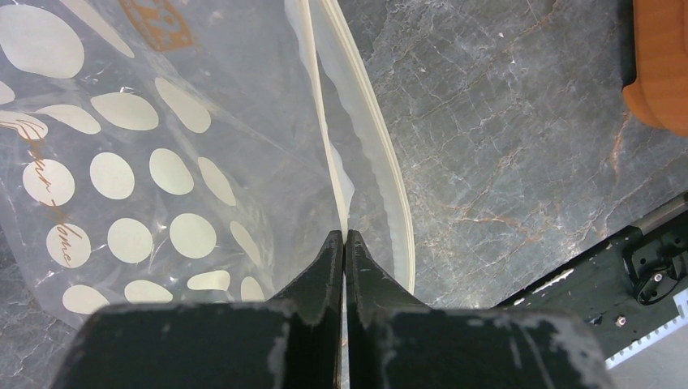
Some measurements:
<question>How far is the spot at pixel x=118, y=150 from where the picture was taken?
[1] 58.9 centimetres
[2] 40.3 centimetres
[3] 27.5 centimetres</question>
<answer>3</answer>
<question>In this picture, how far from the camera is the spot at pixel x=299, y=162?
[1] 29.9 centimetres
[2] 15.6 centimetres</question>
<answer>1</answer>
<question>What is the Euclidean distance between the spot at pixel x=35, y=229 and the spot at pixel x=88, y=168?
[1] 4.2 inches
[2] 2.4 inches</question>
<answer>2</answer>
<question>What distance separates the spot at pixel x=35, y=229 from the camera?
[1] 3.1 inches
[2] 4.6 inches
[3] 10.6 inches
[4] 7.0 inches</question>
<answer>3</answer>
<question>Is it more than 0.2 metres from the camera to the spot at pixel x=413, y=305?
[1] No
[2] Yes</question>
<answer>1</answer>
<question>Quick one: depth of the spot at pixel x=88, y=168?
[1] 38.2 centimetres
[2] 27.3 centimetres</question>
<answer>2</answer>
